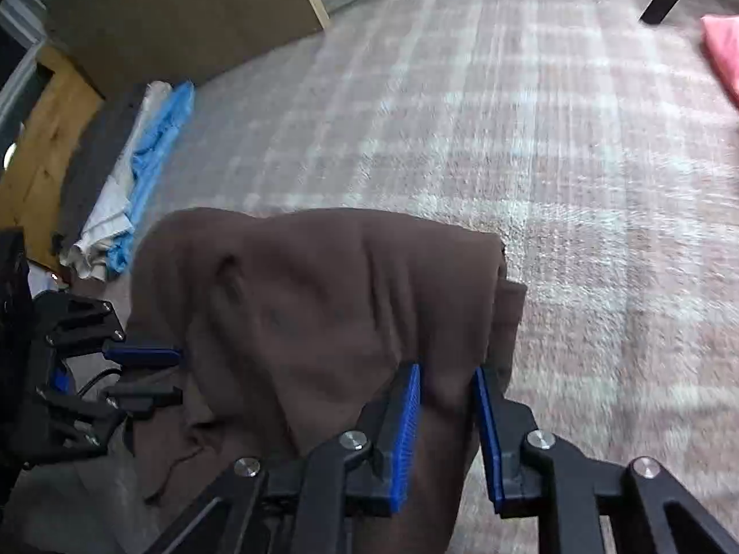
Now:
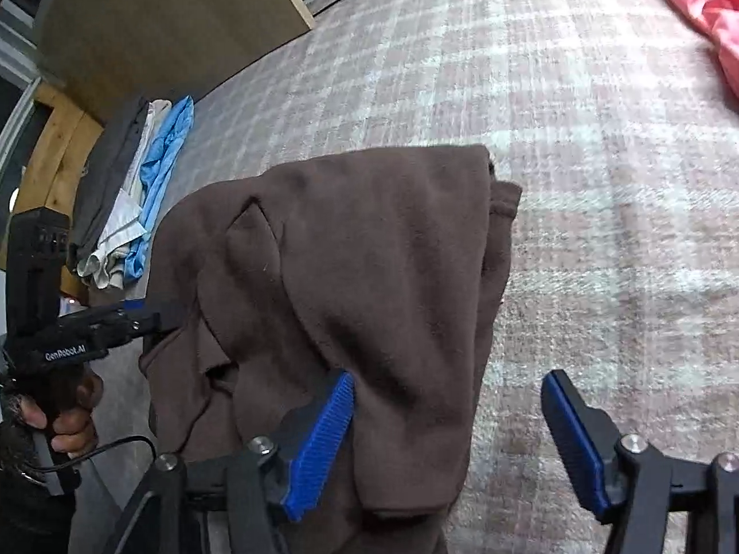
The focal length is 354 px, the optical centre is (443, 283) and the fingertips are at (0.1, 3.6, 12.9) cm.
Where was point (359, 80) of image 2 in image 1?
[369, 104]
